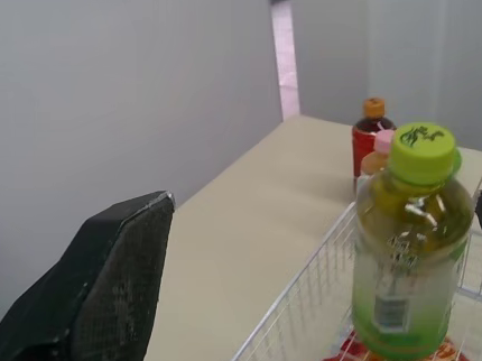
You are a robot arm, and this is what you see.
What would you say the width of the green-capped bottle is?
a: 12 cm b: 5 cm c: 3 cm d: 8 cm
b
5 cm of clearance, enough for the cap at <422, 160>?
a: No b: Yes
b
